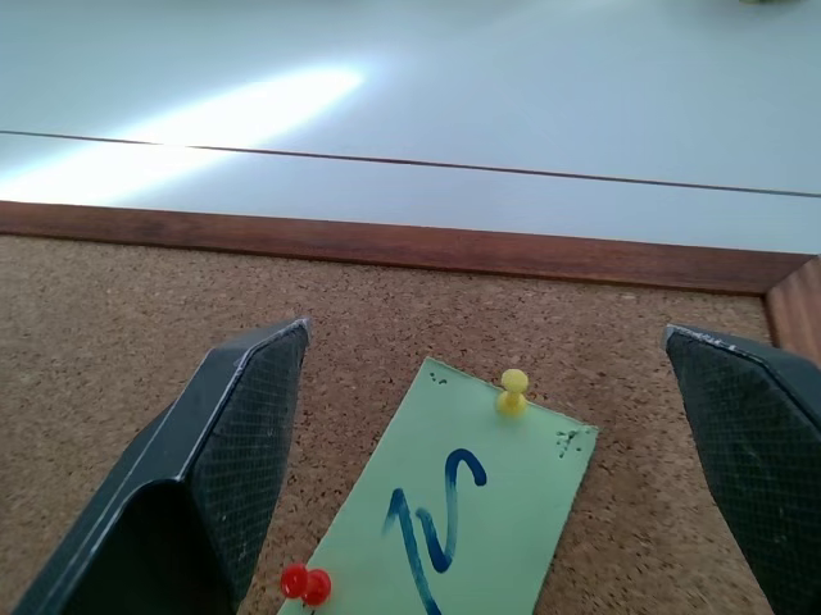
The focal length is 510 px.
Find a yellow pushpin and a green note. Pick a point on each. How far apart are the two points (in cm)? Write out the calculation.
Yellow pushpin: pixel (511, 402), depth ≈ 13.6 cm
Green note: pixel (471, 486), depth ≈ 12.7 cm
Gap across the image ≈ 2.3 cm
Depth gap = 13.6 - 12.7 = 0.9 cm
Total distance = √(gap across the image² + depth gap²) = √(2.3² + 0.9²) = 2.5 cm
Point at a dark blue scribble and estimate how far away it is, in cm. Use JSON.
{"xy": [440, 557], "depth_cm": 11.8}
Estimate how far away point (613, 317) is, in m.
0.152
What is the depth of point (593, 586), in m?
0.111
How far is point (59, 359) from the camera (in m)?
0.165
